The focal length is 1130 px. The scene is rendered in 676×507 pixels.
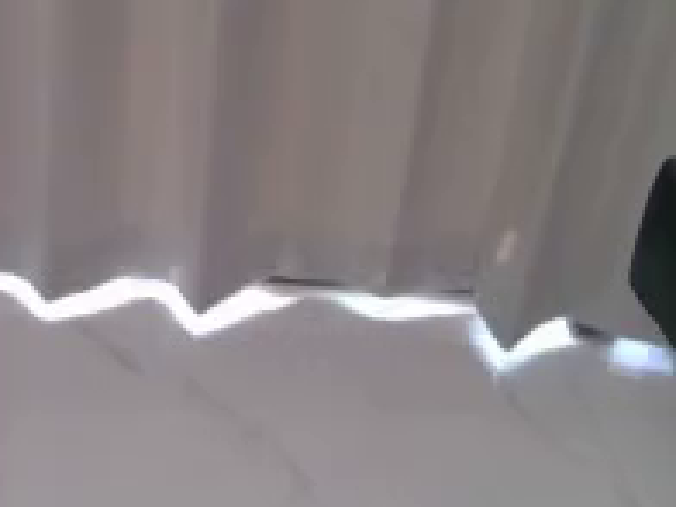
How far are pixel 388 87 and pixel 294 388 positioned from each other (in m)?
0.385

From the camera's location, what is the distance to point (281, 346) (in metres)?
1.313

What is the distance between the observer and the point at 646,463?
1306 mm

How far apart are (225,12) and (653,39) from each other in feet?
1.278

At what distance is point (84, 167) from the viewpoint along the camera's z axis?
1.093 meters

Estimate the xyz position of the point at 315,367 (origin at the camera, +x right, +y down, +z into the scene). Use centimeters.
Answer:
(-3.1, 13.1, 130.2)

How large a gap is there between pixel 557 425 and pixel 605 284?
7.03 inches

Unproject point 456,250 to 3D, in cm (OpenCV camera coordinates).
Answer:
(11.6, -0.3, 120.6)

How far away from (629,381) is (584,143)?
14.72 inches

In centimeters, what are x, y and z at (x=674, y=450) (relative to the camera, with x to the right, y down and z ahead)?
(35.8, 21.6, 132.2)

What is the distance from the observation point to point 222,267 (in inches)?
45.06

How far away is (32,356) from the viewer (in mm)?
1248

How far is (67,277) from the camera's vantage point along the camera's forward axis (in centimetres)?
116.9

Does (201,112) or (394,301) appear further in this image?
(394,301)

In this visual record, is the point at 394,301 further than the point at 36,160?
Yes

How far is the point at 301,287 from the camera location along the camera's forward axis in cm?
122.9

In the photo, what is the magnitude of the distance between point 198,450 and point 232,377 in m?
0.103

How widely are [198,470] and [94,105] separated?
40.3 centimetres

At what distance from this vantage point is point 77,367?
1.253 m

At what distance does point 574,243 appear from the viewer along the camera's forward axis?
1191 millimetres
